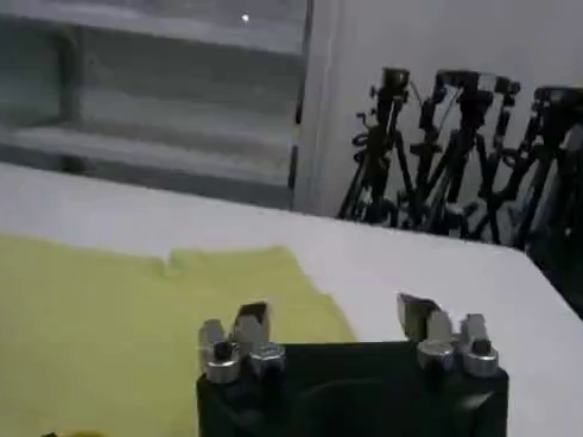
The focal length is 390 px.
I'd like the distance from the camera to the point at column 37, row 396. (in centimetres) Reply in plain English.
It's about 31.1 centimetres away.
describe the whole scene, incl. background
A yellow-green cloth is spread over the left part of a white tabletop, with a black gripper with metal fittings in the foreground. Behind the table there are pale shelves on the left and a group of black tripods against a light wall on the right. The image is a bit blurry, and a small bit of something orange-yellow shows at the bottom left edge.
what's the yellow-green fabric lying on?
The yellow-green fabric is lying on a white table.
Compute the norm of the vector from the point at column 359, row 309 to the point near column 77, row 322. (in centimetres) Reply in plain English.
Looks like 28.3 centimetres.
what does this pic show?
A gripper's view of a white table with a yellow-green cloth on it, with shelves and black tripods in the background.
the depth at the point near column 77, row 322 (centimetres)? Reply in plain English.
38.8 centimetres from the camera.
